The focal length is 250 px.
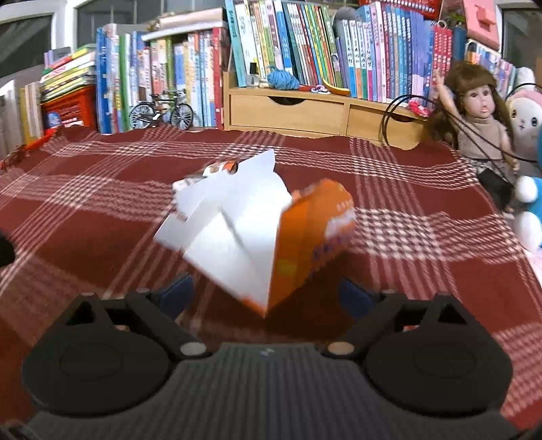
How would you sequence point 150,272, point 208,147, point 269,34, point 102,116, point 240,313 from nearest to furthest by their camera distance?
1. point 240,313
2. point 150,272
3. point 208,147
4. point 269,34
5. point 102,116

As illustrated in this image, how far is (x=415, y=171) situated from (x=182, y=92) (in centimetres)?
52.5

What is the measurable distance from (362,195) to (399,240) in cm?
8.5

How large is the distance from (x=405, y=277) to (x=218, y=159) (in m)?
0.29

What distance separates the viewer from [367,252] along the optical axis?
20.9 cm

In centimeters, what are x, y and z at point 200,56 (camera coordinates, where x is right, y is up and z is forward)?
(-15.1, 35.8, 47.4)

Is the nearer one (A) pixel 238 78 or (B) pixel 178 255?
(B) pixel 178 255

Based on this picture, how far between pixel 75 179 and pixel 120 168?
0.264 feet

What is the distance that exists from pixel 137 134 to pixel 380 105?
517 mm

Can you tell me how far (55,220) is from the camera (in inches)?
8.83

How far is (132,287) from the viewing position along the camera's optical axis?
16.8cm

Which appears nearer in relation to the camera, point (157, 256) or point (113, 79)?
point (157, 256)

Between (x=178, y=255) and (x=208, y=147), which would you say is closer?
(x=178, y=255)

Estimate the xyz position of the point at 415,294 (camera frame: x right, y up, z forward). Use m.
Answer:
(0.115, -0.062, 0.166)

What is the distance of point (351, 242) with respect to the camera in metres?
0.22

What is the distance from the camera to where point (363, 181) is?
321 mm

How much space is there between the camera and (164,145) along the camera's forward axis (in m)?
0.42

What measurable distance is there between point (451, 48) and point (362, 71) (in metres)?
0.24

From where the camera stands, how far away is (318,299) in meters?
0.17

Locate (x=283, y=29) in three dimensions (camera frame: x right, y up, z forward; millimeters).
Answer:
(34, 409, 444)

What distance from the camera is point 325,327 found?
150 millimetres

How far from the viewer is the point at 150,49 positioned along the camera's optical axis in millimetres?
458

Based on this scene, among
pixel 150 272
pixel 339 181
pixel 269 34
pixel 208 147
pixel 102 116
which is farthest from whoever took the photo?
pixel 102 116
